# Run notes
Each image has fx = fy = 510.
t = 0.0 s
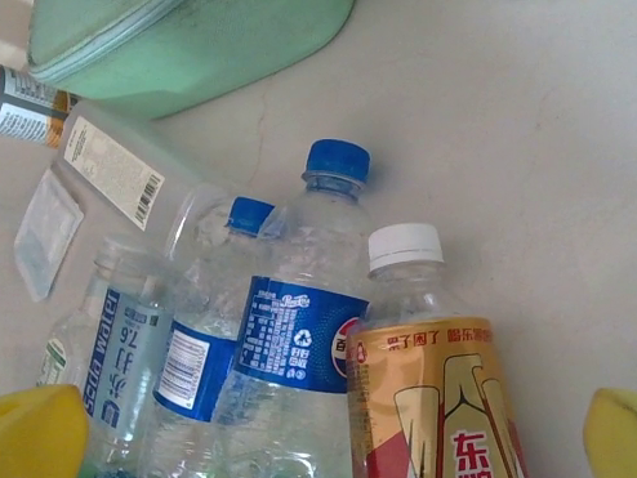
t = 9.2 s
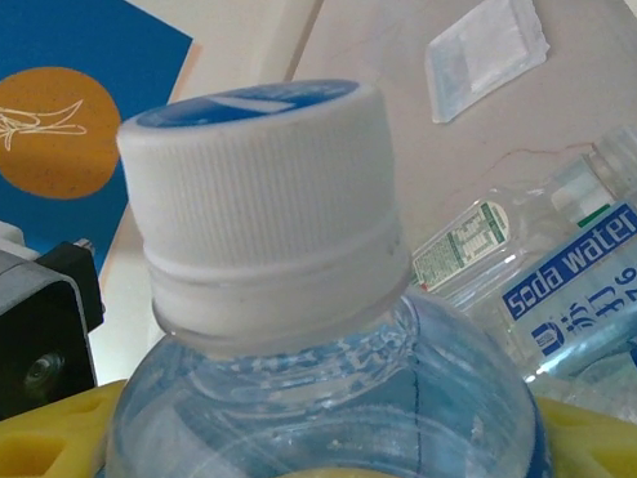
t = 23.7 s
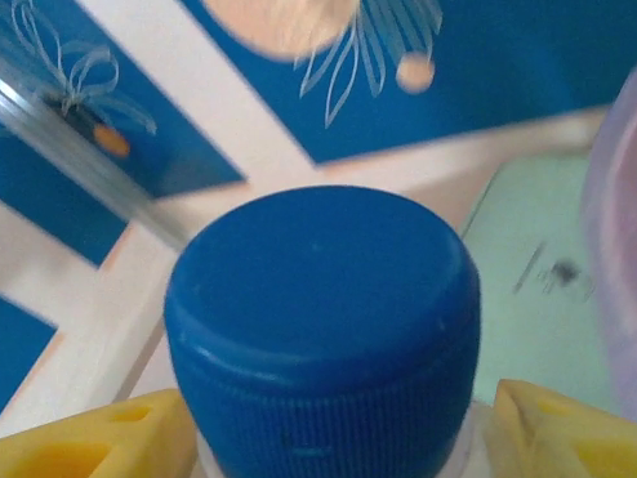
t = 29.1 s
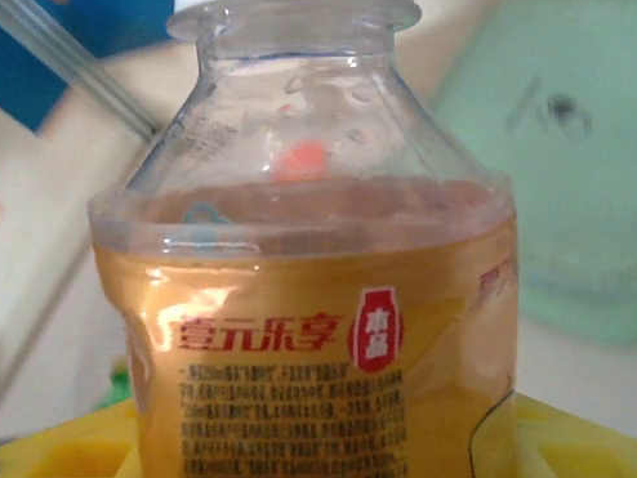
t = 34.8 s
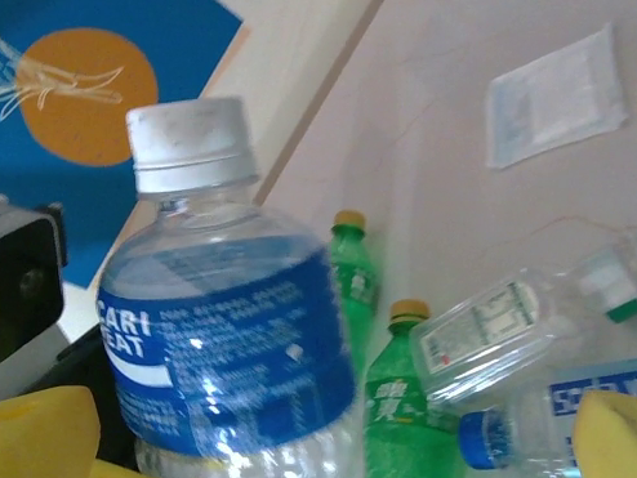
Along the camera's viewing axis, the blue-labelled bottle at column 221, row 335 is 4.6in out.
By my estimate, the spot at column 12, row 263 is 6.0in from the camera.
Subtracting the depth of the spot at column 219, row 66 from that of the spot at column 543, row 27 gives -8.9in.
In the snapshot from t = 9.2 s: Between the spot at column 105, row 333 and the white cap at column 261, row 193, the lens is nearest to the white cap at column 261, row 193.
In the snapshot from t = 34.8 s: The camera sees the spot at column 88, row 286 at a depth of 26.4in.
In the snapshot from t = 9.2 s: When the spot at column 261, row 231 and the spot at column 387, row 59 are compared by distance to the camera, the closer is the spot at column 261, row 231.
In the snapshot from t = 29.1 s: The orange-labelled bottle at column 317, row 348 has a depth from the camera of 2.0in.
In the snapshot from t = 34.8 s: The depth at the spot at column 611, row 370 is 9.4in.
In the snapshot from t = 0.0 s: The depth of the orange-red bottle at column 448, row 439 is 6.4in.
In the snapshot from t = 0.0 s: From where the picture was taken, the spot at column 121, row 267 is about 11.7in away.
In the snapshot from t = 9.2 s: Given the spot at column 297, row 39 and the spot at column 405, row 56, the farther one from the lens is the spot at column 297, row 39.
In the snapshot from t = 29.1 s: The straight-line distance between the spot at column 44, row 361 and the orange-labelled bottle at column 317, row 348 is 28.7in.
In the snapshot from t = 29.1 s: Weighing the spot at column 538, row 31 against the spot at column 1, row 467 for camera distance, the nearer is the spot at column 1, row 467.
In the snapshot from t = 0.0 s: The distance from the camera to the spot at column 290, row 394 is 8.0in.
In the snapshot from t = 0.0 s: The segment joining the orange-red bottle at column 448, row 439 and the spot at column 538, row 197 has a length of 4.1in.
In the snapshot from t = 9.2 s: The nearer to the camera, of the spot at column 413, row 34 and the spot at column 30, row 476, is the spot at column 30, row 476.
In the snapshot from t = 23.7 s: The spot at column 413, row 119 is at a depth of 20.3in.
